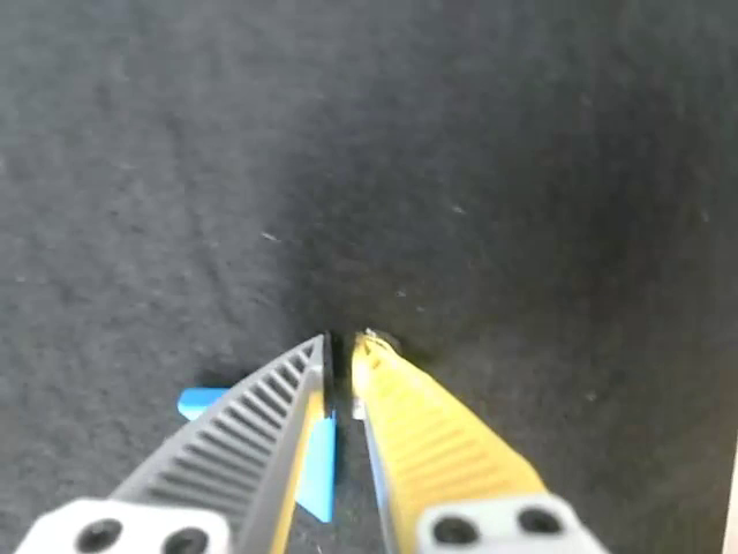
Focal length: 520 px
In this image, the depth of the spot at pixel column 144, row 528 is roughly 6.9 cm.
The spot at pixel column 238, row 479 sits 8.3 cm from the camera.
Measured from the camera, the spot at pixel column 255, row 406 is 9.9 cm away.
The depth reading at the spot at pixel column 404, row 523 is 7.8 cm.
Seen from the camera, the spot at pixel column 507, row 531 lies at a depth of 7.1 cm.
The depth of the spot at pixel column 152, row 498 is 8.0 cm.
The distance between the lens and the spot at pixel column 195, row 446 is 8.9 cm.
